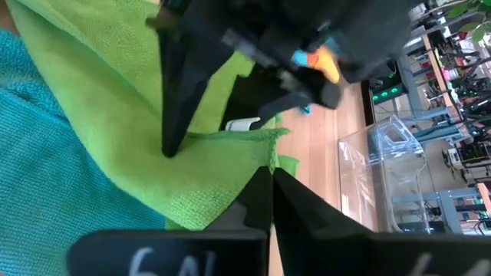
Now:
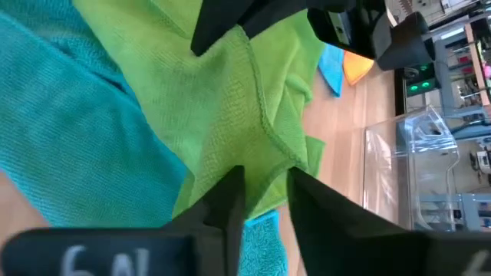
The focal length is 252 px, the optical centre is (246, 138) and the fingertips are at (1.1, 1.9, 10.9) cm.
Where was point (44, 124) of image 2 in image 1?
[3, 174]
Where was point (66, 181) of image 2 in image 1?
[27, 231]
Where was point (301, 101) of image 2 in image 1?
[272, 122]
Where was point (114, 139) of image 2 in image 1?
[81, 181]
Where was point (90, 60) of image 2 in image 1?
[51, 104]
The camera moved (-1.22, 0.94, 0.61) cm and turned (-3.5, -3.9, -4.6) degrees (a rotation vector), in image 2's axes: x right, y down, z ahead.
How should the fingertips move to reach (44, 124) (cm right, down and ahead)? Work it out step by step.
In image 1: (3, 174)
Lens distortion: small
With the camera's turn undone = (3, 174) rotated by (3.5, 3.9, 4.6) degrees = (34, 139)
Shift in y = 139 - 124 = 15 px
Pixels from centre = 139 - 138 = 1 px
Depth = (focal length * move down - pixels from centre * move ahead) / shift = (252 * 0.94 - 1 * 0.61) / 15 = (236.88 - 0.61) / 15 = 236.27 / 15 = 15.8 cm
Right of the camera ~ -12.9 cm
Down from the camera ~ -0.9 cm
From the fingertips = (right, down, depth) - fingertips = (-12.9, -0.9, 15.8) - (1.1, 1.9, 10.9) = (-14.0, -2.8, 4.9) cm
Between the fingers? no
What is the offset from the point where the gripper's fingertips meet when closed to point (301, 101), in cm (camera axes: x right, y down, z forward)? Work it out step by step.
In image 1: (272, 122)
Lens distortion: small
With the camera's turn undone = (272, 122) rotated by (3.5, 3.9, 4.6) degrees = (292, 109)
Shift in x = 292 - 301 = -9 px, too small to triangulate
Depth ~ 34.8 cm
Right of the camera = (x - centre x) * depth / focal length = (301 - 246) * 34.8 / 252 = 7.6 cm
Down from the camera = (y - centre y) * depth / focal length = (101 - 138) * 34.8 / 252 = -5.1 cm
From the fingertips = (right, down, depth) - fingertips = (7.6, -5.1, 34.8) - (1.1, 1.9, 10.9) = (6.5, -7.0, 23.9) cm
Between the fingers? no
